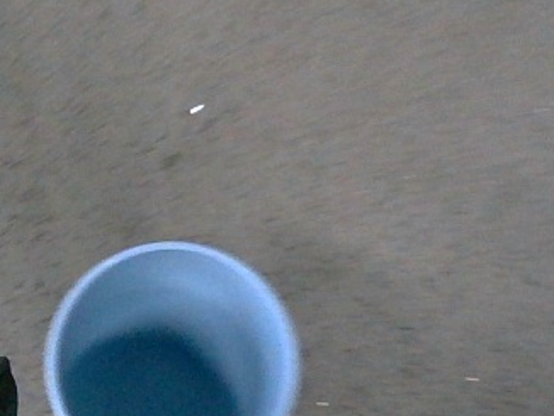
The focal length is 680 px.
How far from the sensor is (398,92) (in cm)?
42.6

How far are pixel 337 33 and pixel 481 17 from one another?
4.30 inches

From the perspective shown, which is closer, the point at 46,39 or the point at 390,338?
the point at 390,338

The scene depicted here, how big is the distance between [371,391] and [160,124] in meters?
0.18

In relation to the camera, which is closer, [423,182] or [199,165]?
[199,165]

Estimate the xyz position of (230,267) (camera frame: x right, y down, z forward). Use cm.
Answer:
(-1.6, 2.0, 22.9)

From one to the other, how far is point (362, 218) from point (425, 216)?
3.8 centimetres

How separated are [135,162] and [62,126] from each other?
0.04 meters

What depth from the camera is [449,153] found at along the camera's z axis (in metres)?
0.41

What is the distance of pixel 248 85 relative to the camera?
1.315 ft

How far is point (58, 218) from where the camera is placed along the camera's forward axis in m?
0.33

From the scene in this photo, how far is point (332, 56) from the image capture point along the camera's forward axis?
1.399 feet

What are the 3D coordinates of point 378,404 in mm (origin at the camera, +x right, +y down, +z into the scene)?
(49, 96, 328)

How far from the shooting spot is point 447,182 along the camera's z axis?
1.318 ft

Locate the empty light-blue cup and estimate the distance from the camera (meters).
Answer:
(172, 365), 0.309 meters

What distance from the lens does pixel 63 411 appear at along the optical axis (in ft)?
0.65

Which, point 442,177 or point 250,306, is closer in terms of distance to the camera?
point 250,306

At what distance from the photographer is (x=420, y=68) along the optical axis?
1.443ft
